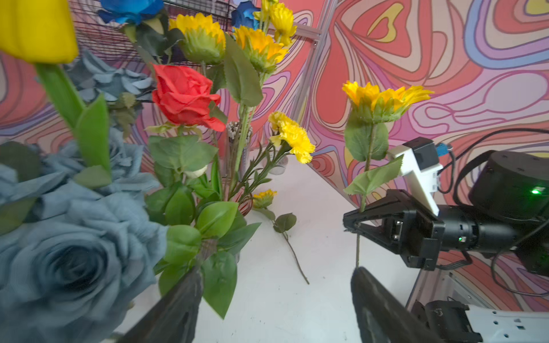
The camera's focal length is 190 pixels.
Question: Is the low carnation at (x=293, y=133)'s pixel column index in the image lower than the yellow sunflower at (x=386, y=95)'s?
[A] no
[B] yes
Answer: [B]

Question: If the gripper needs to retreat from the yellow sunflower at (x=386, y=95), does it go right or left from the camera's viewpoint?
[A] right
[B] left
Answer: [B]

